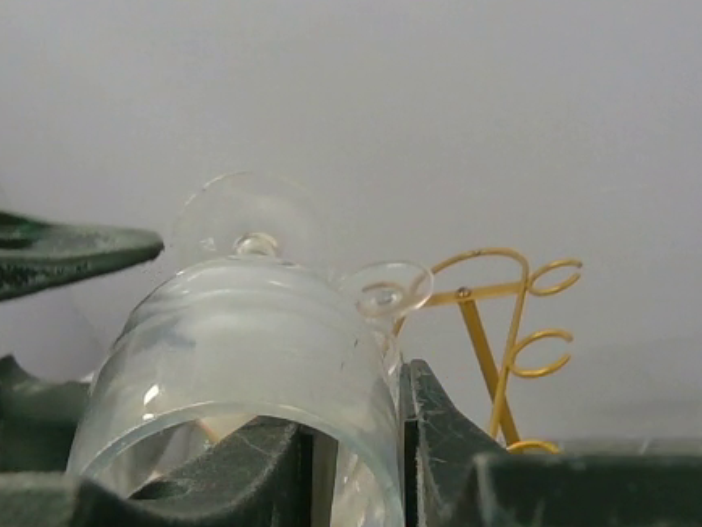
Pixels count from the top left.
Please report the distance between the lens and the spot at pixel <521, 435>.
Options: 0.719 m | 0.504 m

0.719 m

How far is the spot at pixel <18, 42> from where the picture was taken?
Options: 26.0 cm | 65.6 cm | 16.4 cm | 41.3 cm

65.6 cm

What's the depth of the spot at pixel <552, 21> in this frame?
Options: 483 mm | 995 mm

483 mm

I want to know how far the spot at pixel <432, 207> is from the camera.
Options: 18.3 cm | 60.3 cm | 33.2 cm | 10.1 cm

60.3 cm

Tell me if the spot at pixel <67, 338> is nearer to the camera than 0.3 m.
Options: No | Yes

No

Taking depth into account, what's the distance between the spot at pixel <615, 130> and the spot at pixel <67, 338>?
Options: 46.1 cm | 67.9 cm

67.9 cm

